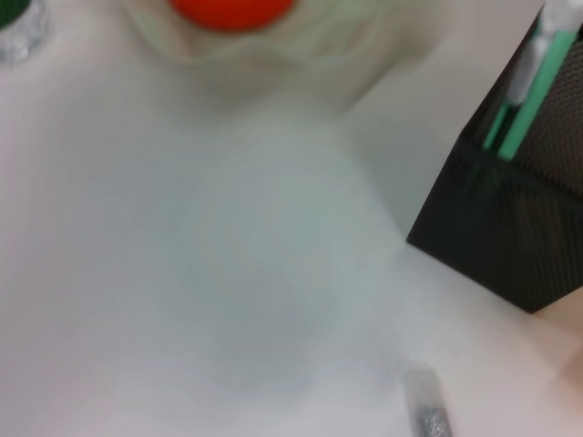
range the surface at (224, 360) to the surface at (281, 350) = 2.8 cm
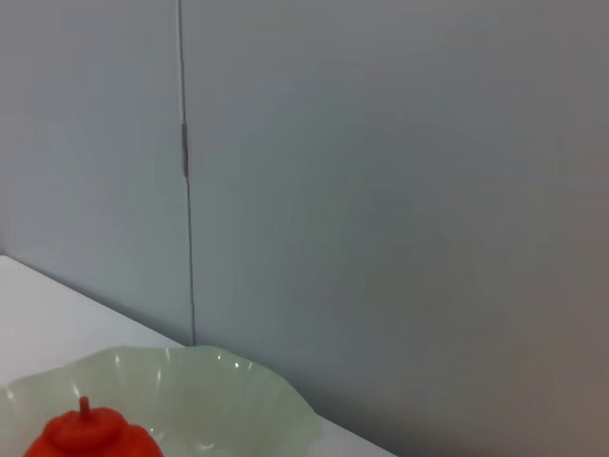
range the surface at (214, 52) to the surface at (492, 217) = 25.3 cm
